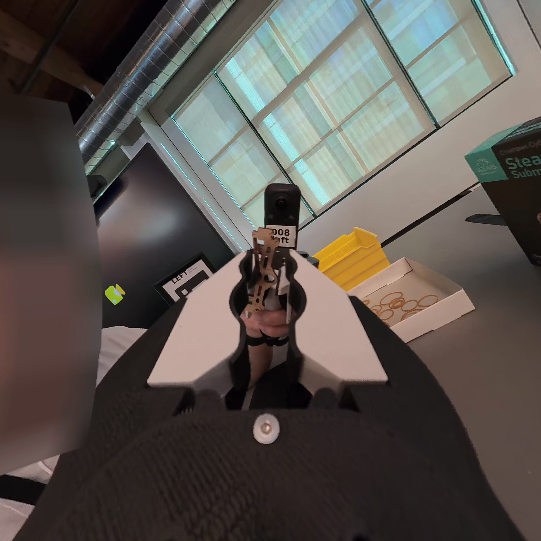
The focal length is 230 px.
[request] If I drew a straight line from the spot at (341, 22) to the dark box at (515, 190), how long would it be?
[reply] It comes to 322.8 centimeters.
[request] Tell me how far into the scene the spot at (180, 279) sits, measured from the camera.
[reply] Estimated at 90.2 centimeters.
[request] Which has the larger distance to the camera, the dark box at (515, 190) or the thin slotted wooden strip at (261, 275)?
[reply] The dark box is deeper.
